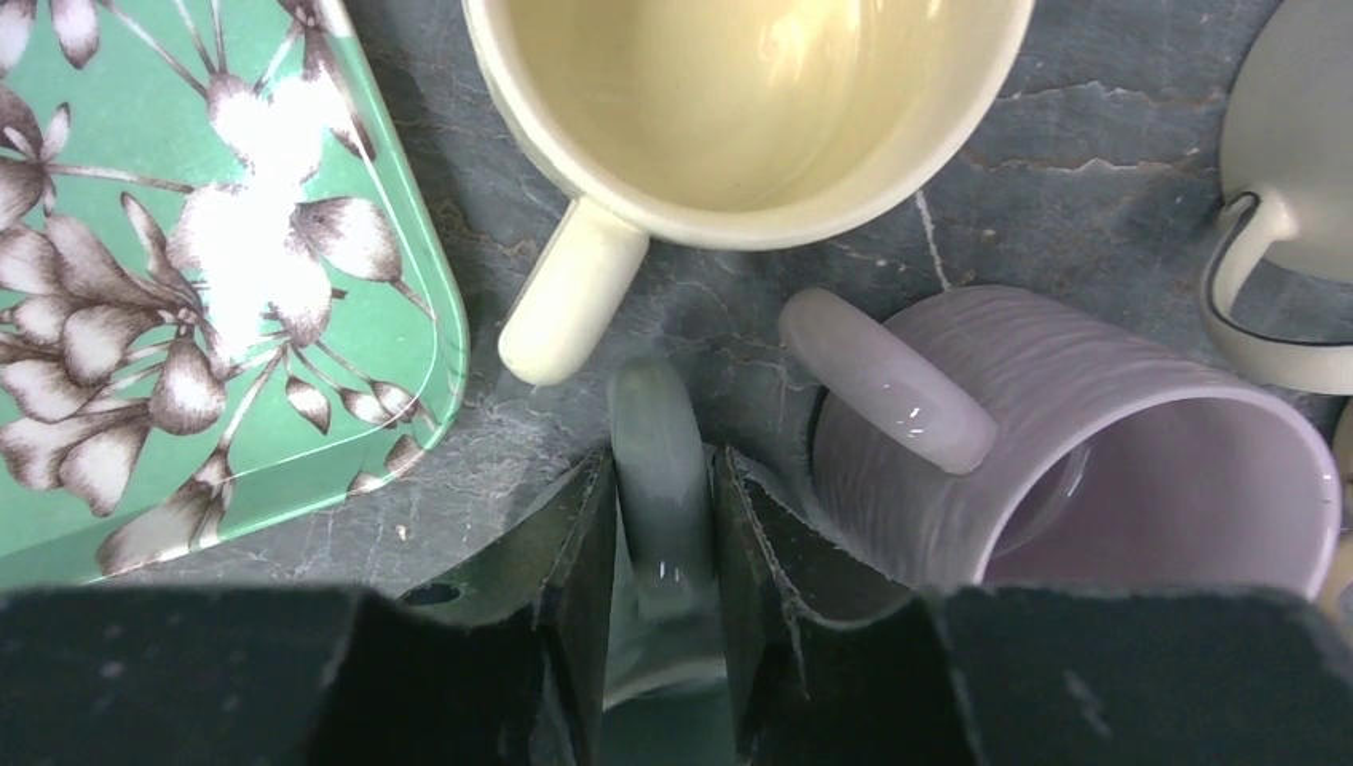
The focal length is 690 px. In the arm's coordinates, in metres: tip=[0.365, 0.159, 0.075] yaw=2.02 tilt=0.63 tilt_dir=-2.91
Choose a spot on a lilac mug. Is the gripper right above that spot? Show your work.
Lilac mug: pixel (1041, 454)
Going straight down, the gripper lands at: (665, 462)
Gap right in the picture ≈ 0.074 m
Gap up in the picture ≈ 0.006 m
Picture right, in the arm's axes = (cos(yaw), sin(yaw)) = (cos(2.02), sin(2.02)) = (-0.434, 0.901)
Picture up, in the arm's axes = (-sin(yaw), cos(yaw)) = (-0.901, -0.434)
Move = gap right × picture right + gap up × picture up = 0.074 × (-0.434, 0.901) + 0.006 × (-0.901, -0.434) = (-0.038, 0.064) m
Target = tip + move = (0.365, 0.159) + (-0.038, 0.064) = (0.327, 0.223) m
Length of the move = √((-0.038)² + 0.064²) = 0.074 m
Lined up (within 0.02 m)? 0.074 ≥ 0.02, so no
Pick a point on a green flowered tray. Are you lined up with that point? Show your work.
Green flowered tray: pixel (232, 315)
Going straight down, the gripper lands at: (665, 462)
Gap right in the picture ≈ -0.109 m
Gap up in the picture ≈ 0.025 m
Picture right, in the arm's axes = (cos(yaw), sin(yaw)) = (cos(2.02), sin(2.02)) = (-0.434, 0.901)
Picture up, in the arm's axes = (-sin(yaw), cos(yaw)) = (-0.901, -0.434)
Move = gap right × picture right + gap up × picture up = -0.109 × (-0.434, 0.901) + 0.025 × (-0.901, -0.434) = (0.025, -0.109) m
Target = tip + move = (0.365, 0.159) + (0.025, -0.109) = (0.390, 0.050) m
Length of the move = √(0.025² + (-0.109)²) = 0.112 m
Lined up (within 0.02 m)? 0.112 ≥ 0.02, so no
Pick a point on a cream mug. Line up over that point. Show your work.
Cream mug: pixel (734, 126)
Going straight down, the gripper lands at: (665, 462)
Gap right in the picture ≈ 0.028 m
Gap up in the picture ≈ 0.073 m
Picture right, in the arm's axes = (cos(yaw), sin(yaw)) = (cos(2.02), sin(2.02)) = (-0.434, 0.901)
Picture up, in the arm's axes = (-sin(yaw), cos(yaw)) = (-0.901, -0.434)
Move = gap right × picture right + gap up × picture up = 0.028 × (-0.434, 0.901) + 0.073 × (-0.901, -0.434) = (-0.078, -0.006) m
Target = tip + move = (0.365, 0.159) + (-0.078, -0.006) = (0.287, 0.153) m
Length of the move = √((-0.078)² + (-0.006)²) = 0.078 m
Lined up already (within 0.02 m)? 0.078 ≥ 0.02, so no
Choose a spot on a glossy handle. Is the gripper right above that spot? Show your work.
Glossy handle: pixel (867, 366)
Going straight down, the gripper lands at: (665, 462)
Gap right in the picture ≈ 0.041 m
Gap up in the picture ≈ 0.021 m
Picture right, in the arm's axes = (cos(yaw), sin(yaw)) = (cos(2.02), sin(2.02)) = (-0.434, 0.901)
Picture up, in the arm's axes = (-sin(yaw), cos(yaw)) = (-0.901, -0.434)
Move = gap right × picture right + gap up × picture up = 0.041 × (-0.434, 0.901) + 0.021 × (-0.901, -0.434) = (-0.037, 0.028) m
Target = tip + move = (0.365, 0.159) + (-0.037, 0.028) = (0.328, 0.187) m
Length of the move = √((-0.037)² + 0.028²) = 0.046 m
Lined up (within 0.02 m)? 0.046 ≥ 0.02, so no
